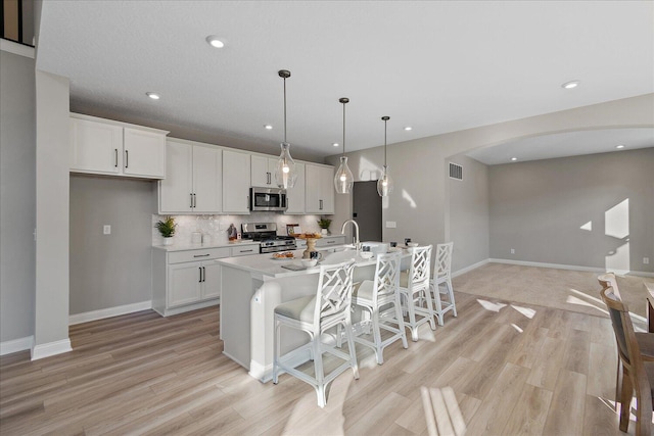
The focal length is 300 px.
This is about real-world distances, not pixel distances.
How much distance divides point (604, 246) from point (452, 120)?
5.46 meters

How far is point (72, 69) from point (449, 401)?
14.1ft

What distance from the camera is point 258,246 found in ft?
16.1

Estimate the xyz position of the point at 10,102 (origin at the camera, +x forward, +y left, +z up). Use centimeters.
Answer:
(301, 312, 114)

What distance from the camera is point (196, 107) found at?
3861 millimetres

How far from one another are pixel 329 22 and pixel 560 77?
244cm

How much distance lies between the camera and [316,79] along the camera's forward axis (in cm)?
305

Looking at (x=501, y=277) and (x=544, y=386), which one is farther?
(x=501, y=277)

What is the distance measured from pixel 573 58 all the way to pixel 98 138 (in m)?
4.86

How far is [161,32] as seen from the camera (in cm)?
226

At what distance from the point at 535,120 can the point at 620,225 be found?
4.59m

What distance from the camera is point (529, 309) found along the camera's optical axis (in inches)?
167

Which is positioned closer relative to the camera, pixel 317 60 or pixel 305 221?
pixel 317 60

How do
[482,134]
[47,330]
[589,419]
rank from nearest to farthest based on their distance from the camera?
1. [589,419]
2. [47,330]
3. [482,134]

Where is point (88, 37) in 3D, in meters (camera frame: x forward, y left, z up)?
(2.34, 1.83, 1.39)

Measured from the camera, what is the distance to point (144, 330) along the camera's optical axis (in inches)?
140

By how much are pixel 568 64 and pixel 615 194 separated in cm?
580

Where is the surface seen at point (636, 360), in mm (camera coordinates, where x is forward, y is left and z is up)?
(1608, -1633, -756)

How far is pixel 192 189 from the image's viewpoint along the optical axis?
4445mm

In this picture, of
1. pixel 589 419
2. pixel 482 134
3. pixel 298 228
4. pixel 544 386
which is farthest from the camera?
pixel 298 228

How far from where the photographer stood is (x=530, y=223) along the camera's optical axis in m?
7.80

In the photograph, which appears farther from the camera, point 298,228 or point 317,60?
point 298,228

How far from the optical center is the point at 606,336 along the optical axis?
10.8ft
